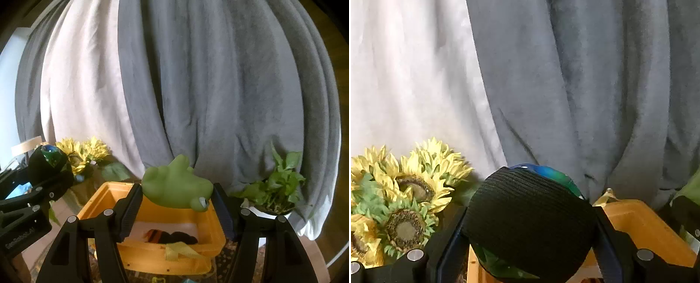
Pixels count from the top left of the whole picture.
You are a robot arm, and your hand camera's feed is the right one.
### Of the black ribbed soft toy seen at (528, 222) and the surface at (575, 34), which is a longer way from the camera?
The surface at (575, 34) is farther.

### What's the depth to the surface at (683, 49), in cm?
About 35.0 centimeters from the camera.

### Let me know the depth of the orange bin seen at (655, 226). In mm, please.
About 306 millimeters.

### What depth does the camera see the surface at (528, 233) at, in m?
0.081 meters, roughly.

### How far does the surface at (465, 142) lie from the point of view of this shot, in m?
About 0.394 meters.

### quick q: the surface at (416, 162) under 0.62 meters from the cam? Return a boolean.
true

